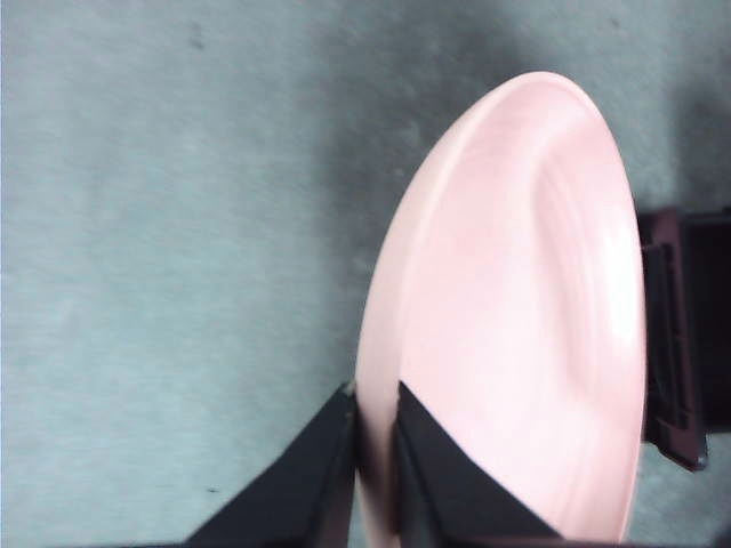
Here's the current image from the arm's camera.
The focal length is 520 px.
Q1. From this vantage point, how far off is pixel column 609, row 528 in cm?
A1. 22.6 cm

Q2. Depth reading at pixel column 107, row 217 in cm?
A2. 29.3 cm

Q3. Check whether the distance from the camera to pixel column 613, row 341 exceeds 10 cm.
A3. yep

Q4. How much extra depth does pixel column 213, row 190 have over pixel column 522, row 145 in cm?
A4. 9.4 cm

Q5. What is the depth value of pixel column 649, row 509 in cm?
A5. 28.1 cm

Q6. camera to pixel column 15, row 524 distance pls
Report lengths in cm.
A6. 28.6 cm

